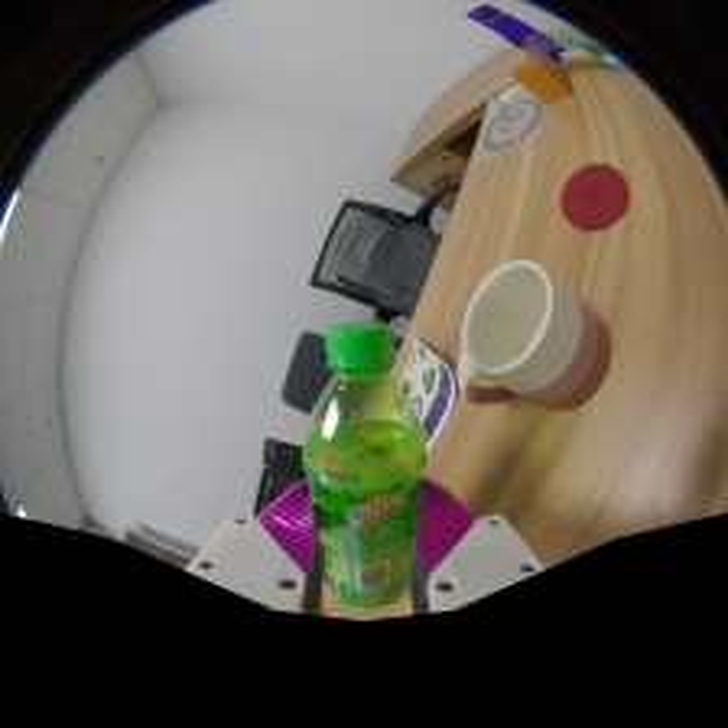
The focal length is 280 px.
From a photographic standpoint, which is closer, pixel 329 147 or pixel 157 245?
pixel 157 245

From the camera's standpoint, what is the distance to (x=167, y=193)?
3.691 feet

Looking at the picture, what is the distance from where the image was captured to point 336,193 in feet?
4.603

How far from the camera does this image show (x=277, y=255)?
1411mm

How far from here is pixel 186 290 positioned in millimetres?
1318

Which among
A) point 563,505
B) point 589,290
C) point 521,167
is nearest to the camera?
point 563,505

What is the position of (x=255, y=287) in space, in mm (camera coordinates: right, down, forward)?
(-599, -405, 1420)

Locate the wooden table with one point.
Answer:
[619, 456]

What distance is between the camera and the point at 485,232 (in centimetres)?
31.6

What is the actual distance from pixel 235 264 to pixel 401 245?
37.06 inches

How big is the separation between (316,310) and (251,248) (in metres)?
0.508

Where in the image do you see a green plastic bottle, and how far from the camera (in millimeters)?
(368, 472), 98 millimeters

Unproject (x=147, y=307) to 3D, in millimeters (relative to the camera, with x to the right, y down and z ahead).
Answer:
(-1271, -322, 1263)

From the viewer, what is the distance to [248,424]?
1.570 meters

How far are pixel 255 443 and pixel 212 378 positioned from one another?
1.552 feet

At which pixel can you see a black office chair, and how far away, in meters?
(385, 251), 0.947 meters

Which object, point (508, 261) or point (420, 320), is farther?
point (420, 320)

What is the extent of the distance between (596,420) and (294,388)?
1.262 meters

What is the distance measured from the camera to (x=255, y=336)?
58.18 inches

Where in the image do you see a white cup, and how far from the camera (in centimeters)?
[524,329], 17.9 centimeters

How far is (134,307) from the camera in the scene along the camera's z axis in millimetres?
1234
